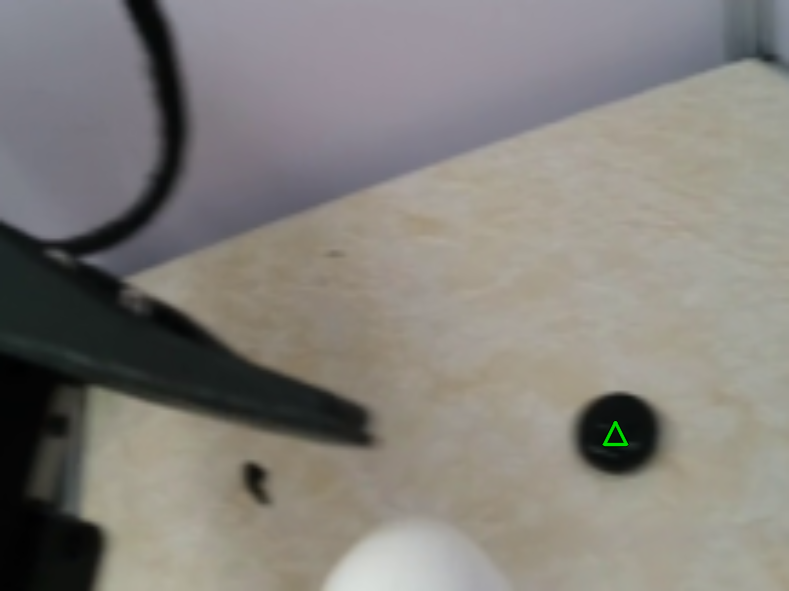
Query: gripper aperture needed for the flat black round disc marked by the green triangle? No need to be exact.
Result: approx. 5 cm
